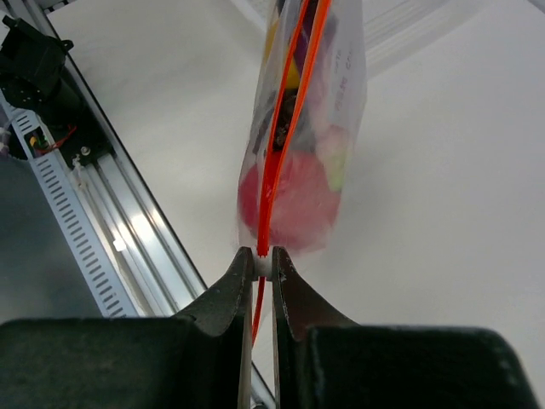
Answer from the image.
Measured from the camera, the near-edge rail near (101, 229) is 46.7 centimetres away.
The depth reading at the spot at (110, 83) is 54.8 centimetres.
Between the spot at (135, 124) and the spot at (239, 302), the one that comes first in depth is the spot at (239, 302).
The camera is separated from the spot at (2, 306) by 43.9 centimetres.
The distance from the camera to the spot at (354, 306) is 42.2 centimetres.
